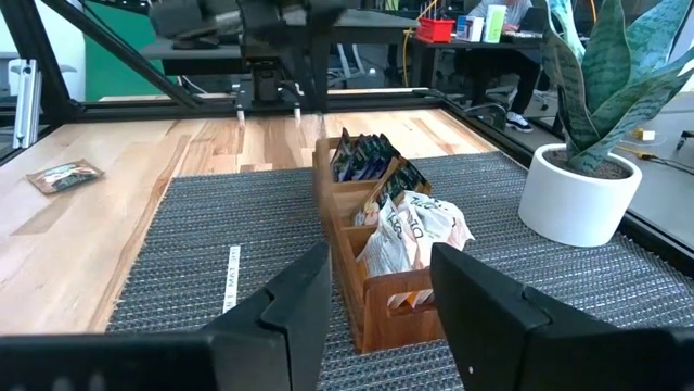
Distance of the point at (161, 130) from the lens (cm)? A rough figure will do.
62
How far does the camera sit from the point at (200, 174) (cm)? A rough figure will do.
48
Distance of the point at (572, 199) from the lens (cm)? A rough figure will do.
33
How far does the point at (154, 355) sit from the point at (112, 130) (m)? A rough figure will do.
0.72
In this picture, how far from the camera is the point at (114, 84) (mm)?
844
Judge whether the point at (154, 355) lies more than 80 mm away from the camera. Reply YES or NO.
NO.
